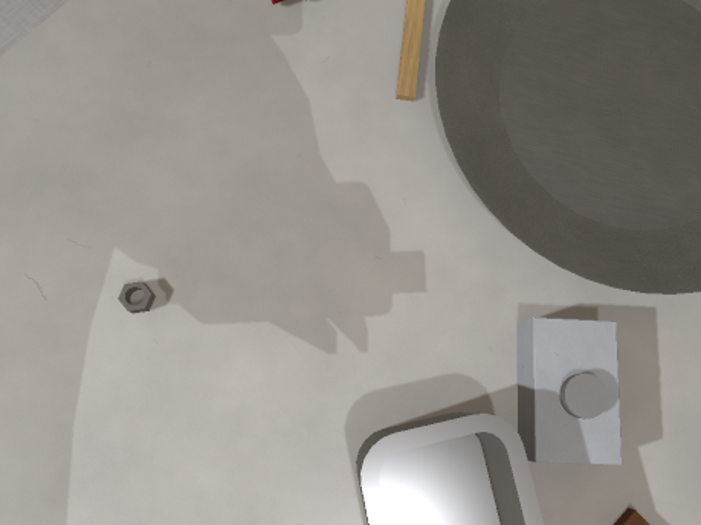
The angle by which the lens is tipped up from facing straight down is 15 degrees.
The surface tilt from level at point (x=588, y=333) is 0 degrees.
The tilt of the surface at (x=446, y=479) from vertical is 90 degrees.
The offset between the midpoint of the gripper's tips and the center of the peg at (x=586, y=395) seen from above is 12 centimetres.
